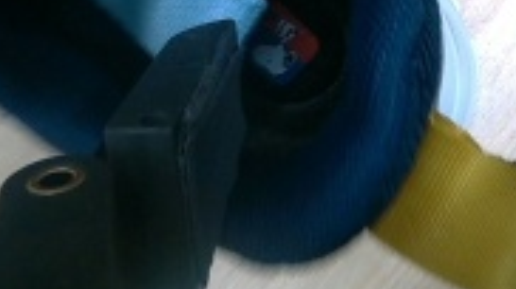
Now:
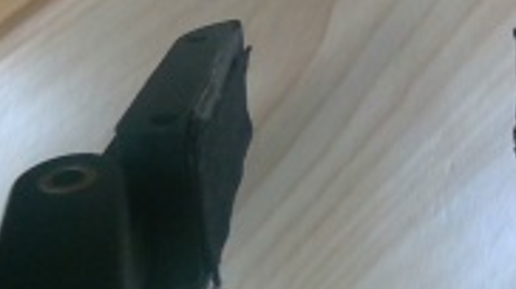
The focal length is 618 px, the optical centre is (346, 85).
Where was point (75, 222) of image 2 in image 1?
on the gripper
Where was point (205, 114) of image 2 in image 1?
on the gripper
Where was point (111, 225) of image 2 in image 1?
on the gripper
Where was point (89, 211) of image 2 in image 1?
on the gripper
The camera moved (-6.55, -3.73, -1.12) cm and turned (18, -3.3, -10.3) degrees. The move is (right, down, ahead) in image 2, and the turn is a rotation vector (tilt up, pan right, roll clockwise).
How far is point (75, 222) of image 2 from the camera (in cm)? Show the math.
Same point in image 1: it moves with the camera, so can't triangulate
Depth ≈ 6.7 cm
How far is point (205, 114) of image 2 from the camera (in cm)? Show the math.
Same point in image 1: it moves with the camera, so can't triangulate
Depth ≈ 8.3 cm
